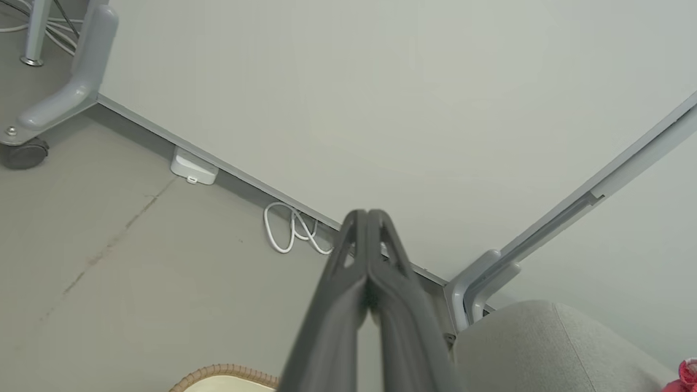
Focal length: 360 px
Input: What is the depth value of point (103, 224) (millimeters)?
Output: Close to 619mm.
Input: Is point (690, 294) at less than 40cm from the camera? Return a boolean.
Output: False
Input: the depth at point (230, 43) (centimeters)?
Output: About 64.5cm.
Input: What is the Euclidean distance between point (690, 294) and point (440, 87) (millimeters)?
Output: approx 987mm
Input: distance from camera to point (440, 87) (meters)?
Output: Somewhere near 0.661m.
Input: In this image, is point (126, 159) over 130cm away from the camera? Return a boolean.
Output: False
